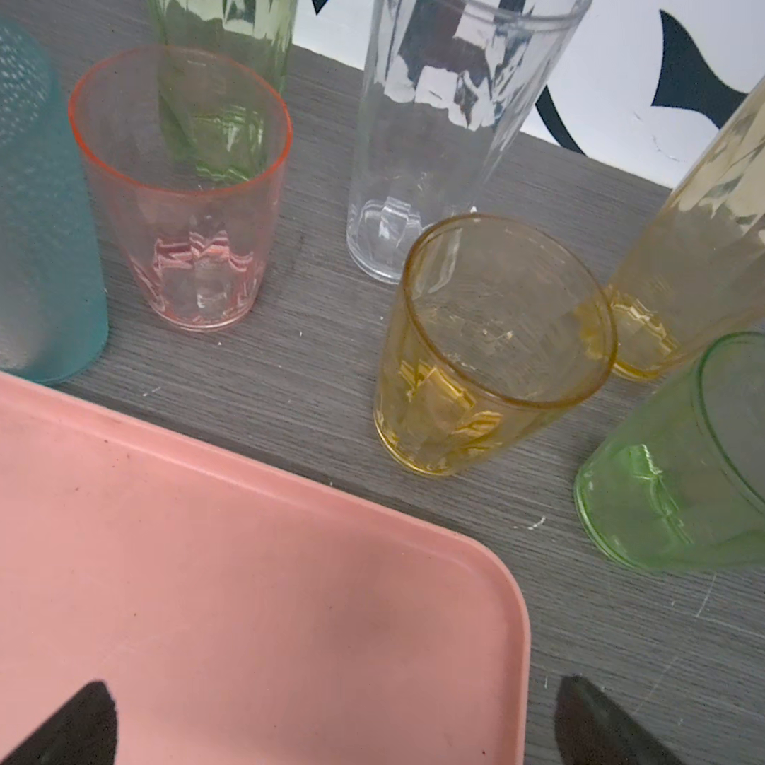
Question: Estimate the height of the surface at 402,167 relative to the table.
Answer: about 0.070 m

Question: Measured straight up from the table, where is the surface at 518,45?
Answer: about 0.129 m

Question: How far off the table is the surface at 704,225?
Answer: about 0.089 m

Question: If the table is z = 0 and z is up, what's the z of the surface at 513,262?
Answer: about 0.078 m

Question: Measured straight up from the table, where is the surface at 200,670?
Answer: about 0.000 m

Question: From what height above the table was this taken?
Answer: about 0.214 m

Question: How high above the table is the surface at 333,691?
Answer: about 0.000 m

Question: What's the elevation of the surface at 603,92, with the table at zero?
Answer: about 0.025 m

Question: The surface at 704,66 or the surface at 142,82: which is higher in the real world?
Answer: the surface at 142,82

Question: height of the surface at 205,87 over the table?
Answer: about 0.081 m

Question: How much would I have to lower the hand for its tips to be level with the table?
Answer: about 0.109 m

